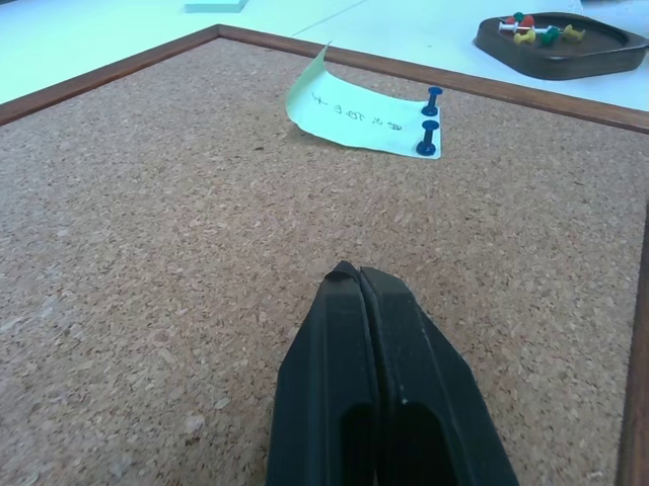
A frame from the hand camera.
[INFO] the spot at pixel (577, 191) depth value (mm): 158
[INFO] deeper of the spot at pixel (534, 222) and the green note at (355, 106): green note at (355, 106)
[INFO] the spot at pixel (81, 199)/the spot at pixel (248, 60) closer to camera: spot at pixel (81, 199)
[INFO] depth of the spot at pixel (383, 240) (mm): 140
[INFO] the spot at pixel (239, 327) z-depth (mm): 114
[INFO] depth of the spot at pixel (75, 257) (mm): 135
